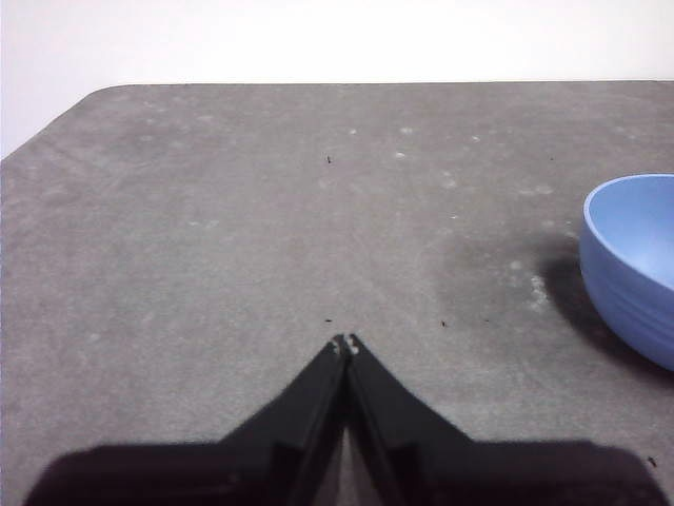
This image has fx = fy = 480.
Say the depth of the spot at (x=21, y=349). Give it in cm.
29
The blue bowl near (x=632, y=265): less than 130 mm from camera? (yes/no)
No
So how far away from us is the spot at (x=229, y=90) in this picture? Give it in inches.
29
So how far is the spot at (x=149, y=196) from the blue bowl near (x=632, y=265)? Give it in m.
0.39
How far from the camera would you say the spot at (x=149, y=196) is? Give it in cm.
44
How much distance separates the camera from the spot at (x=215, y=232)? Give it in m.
0.39
